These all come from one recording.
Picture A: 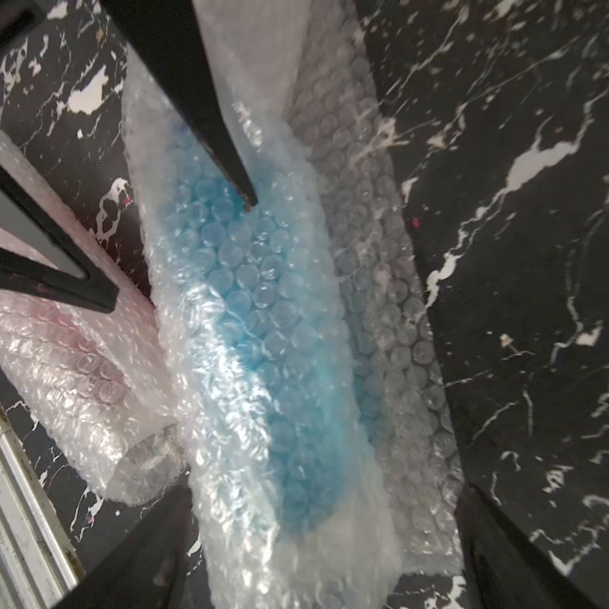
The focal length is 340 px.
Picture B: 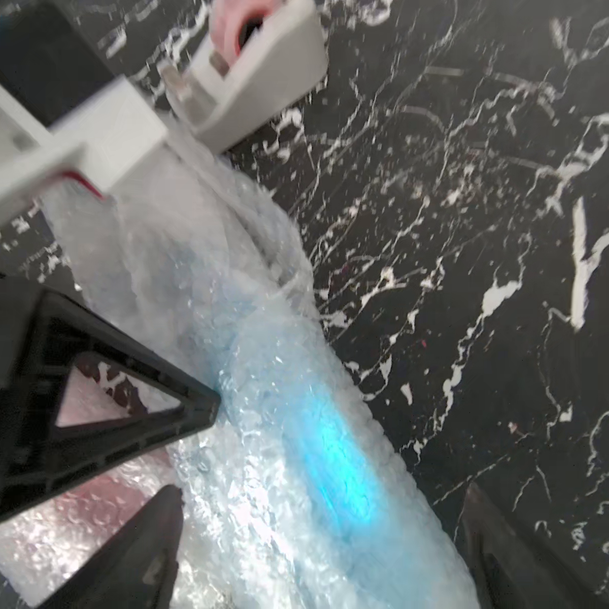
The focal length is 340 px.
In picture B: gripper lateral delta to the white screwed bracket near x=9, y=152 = 10.0 cm to the left.
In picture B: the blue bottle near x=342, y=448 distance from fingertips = 5.7 cm.
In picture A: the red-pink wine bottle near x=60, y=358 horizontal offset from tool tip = 12.4 cm to the left.
